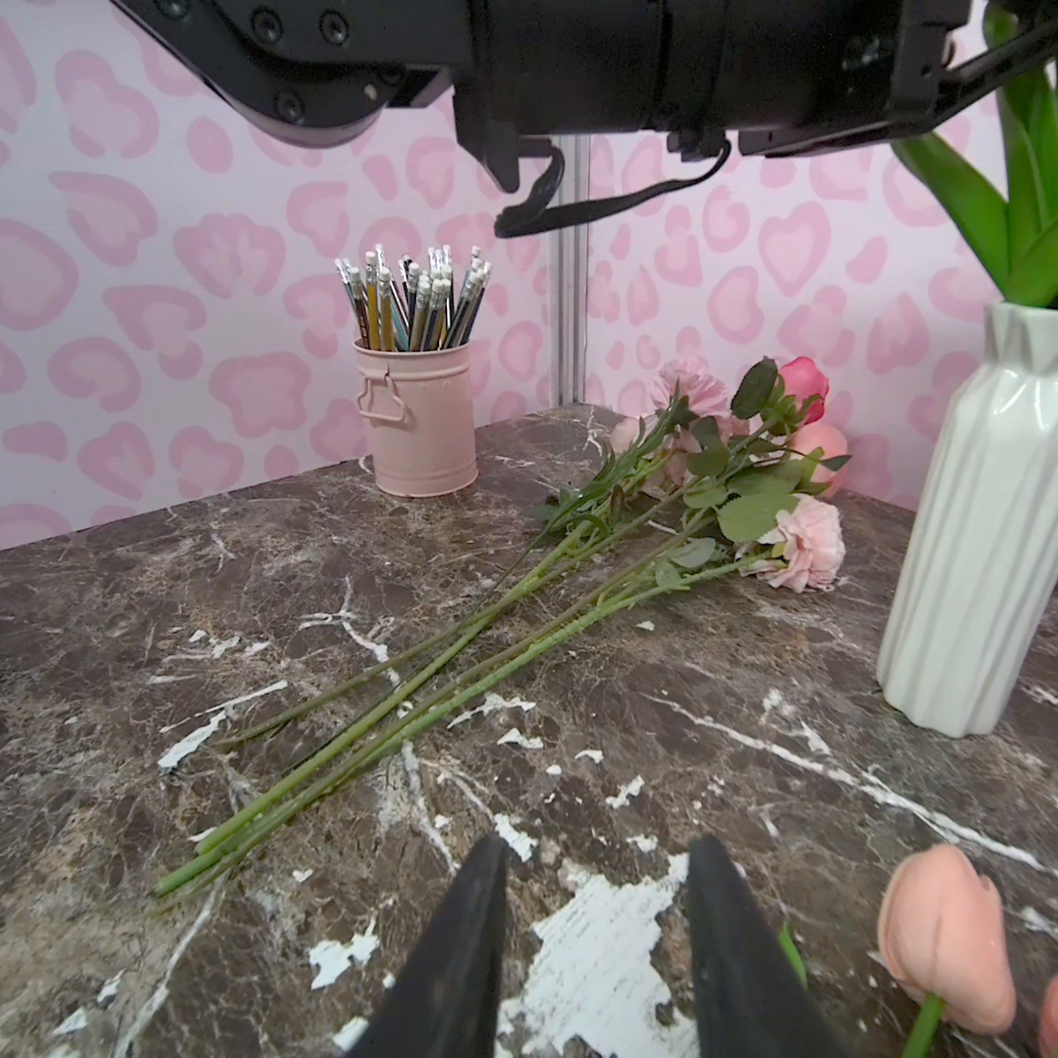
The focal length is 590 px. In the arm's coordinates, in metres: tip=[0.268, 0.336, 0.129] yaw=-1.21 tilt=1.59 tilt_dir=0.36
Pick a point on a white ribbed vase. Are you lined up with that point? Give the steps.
White ribbed vase: at (1009, 512)
Spot straight below the gripper: below the picture
Offset right in the picture ≈ 0.165 m
Offset up in the picture ≈ 0.155 m
Picture right, in the arm's axes = (cos(yaw), sin(yaw)) = (cos(-1.21), sin(-1.21)) = (0.353, -0.936)
Picture up, in the arm's axes = (-sin(yaw), cos(yaw)) = (0.936, 0.353)
Move = offset right × picture right + offset up × picture up = 0.165 × (0.353, -0.936) + 0.155 × (0.936, 0.353) = (0.203, -0.100) m
Goal = tip + move = (0.268, 0.336) + (0.203, -0.100) = (0.471, 0.236) m
Length of the move = √(0.203² + (-0.100)²) = 0.226 m
Lined up (within 0.02 m)? 0.226 ≥ 0.02, so no
